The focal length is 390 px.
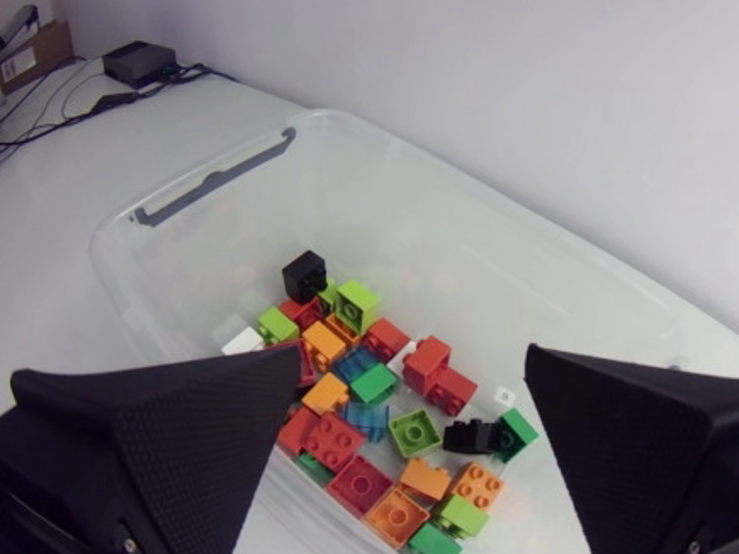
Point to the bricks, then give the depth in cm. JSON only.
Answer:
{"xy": [420, 434], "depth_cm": 27.1}

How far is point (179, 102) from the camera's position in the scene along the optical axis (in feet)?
2.03

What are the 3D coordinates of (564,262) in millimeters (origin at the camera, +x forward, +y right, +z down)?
(192, 106, -7)

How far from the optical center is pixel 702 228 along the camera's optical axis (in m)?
0.34

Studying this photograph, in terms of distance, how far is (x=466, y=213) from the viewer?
220 mm

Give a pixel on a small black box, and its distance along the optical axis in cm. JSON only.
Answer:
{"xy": [145, 58], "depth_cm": 64.7}

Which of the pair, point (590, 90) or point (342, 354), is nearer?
point (342, 354)

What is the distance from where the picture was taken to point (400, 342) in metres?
0.31

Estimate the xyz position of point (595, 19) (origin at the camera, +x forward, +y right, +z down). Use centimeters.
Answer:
(28.6, 22.8, -27.0)

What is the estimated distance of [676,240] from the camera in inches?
14.79

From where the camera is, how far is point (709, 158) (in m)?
0.29

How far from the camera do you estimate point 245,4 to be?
55.0cm

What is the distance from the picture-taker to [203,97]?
2.067ft

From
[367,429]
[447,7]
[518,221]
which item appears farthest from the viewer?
[447,7]

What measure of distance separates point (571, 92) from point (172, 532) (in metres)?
0.48

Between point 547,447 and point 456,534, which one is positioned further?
point 547,447

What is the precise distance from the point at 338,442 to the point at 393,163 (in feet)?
0.61

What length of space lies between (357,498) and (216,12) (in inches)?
32.57

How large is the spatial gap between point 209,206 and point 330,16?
0.42 m
